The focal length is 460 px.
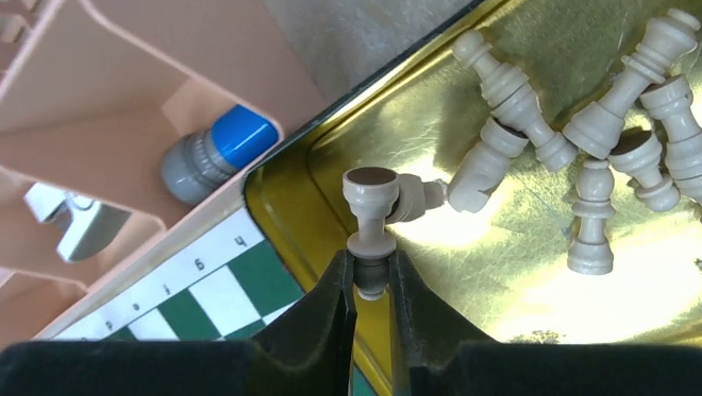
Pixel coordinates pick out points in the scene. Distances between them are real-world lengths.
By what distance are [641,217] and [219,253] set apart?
20.6 centimetres

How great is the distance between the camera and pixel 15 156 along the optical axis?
0.582 ft

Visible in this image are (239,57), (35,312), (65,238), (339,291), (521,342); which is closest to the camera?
(339,291)

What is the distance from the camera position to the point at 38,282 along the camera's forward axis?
0.296 meters

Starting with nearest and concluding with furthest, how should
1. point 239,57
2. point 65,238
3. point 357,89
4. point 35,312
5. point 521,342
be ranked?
1. point 357,89
2. point 239,57
3. point 521,342
4. point 65,238
5. point 35,312

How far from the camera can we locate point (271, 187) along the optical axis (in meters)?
0.187

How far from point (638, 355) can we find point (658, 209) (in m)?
0.147

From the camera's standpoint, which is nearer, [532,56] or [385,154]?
[532,56]

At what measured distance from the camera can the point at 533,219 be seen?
0.181 meters

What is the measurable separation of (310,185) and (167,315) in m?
0.152

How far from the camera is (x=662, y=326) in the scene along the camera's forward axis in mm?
172

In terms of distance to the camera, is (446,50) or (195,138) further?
(195,138)

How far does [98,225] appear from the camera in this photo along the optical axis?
223 millimetres

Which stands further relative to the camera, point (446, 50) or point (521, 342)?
point (521, 342)

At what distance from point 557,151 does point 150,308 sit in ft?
0.857

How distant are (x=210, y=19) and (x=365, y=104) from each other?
2.63 inches

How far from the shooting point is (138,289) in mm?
299

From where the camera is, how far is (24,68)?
151mm

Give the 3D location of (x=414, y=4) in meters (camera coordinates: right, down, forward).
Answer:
(0.025, -0.074, 0.179)

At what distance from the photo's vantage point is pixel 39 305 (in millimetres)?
305

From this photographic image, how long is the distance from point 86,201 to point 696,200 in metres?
0.239

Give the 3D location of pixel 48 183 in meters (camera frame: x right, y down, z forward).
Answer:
(-0.116, -0.006, 0.183)

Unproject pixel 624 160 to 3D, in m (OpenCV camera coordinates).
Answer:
(0.091, -0.012, 0.147)
